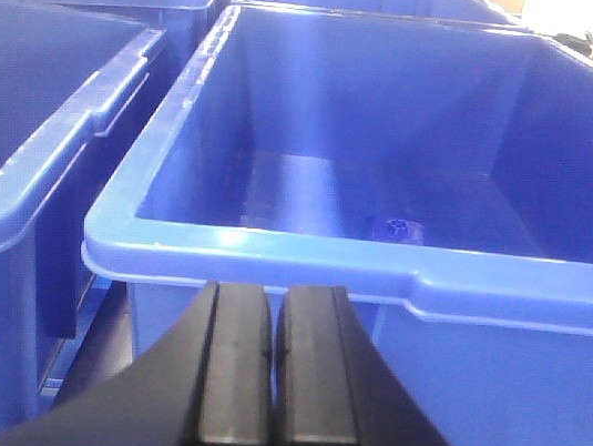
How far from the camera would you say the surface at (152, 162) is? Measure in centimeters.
23.6
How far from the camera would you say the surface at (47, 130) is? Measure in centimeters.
25.8
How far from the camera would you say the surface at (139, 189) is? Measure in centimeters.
21.6
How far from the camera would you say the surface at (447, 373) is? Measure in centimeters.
21.9
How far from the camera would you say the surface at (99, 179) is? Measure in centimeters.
32.1
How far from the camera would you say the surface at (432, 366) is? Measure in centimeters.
21.7
